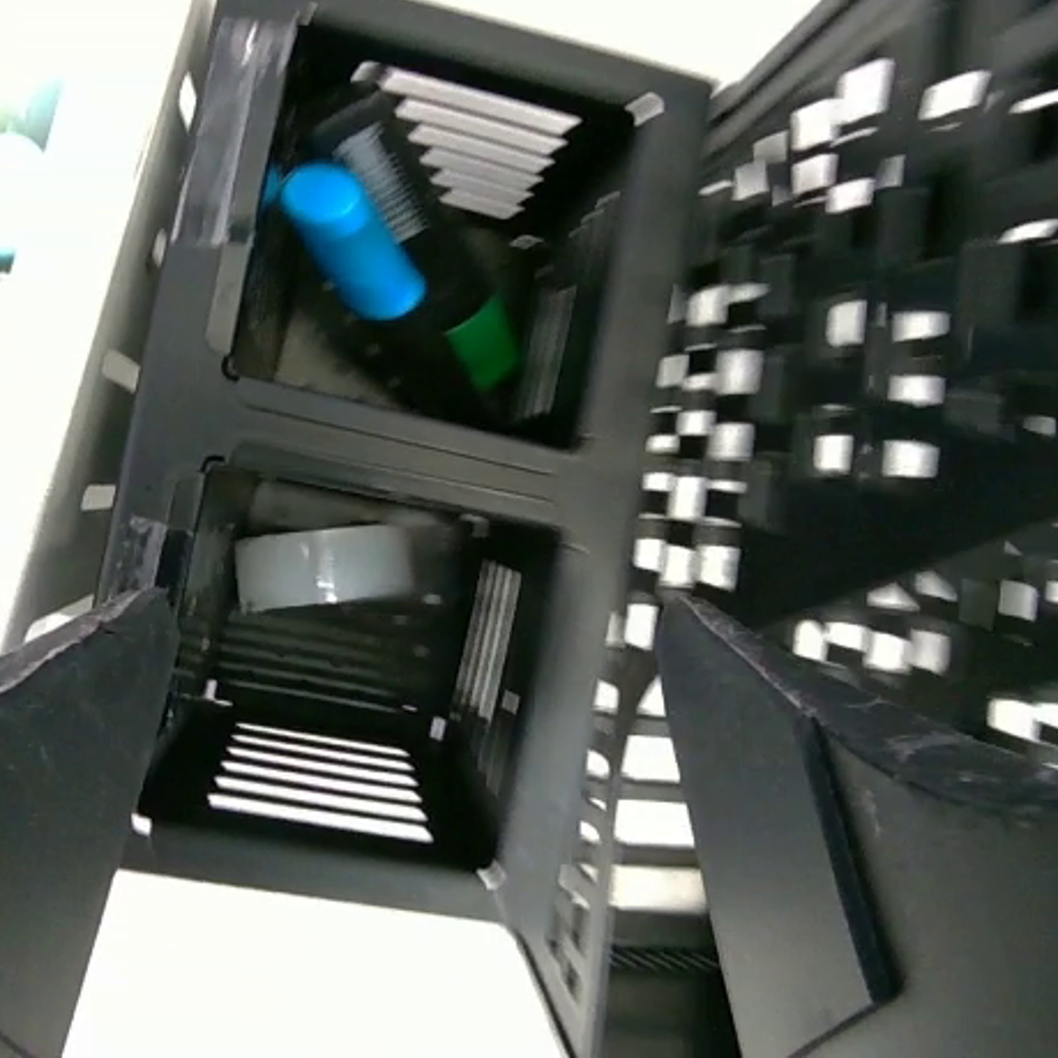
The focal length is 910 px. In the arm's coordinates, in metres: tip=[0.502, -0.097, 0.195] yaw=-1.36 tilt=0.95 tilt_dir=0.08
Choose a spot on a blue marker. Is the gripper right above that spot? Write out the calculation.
Blue marker: pixel (351, 240)
Going straight down, the gripper lands at: (351, 586)
Offset right in the image ≈ -0.007 m
Offset up in the image ≈ 0.080 m
Image right, in the arm's axes = (cos(yaw), sin(yaw)) = (cos(-1.36), sin(-1.36)) = (0.209, -0.978)
Image up, in the arm's axes = (-sin(yaw), cos(yaw)) = (0.978, 0.209)
Move = offset right × image right + offset up × image up = -0.007 × (0.209, -0.978) + 0.080 × (0.978, 0.209) = (0.077, 0.024) m
Goal = tip + move = (0.502, -0.097) + (0.077, 0.024) = (0.579, -0.073) m
Length of the move = √(0.077² + 0.024²) = 0.081 m
Lined up (within 0.02 m)? 0.081 ≥ 0.02, so no
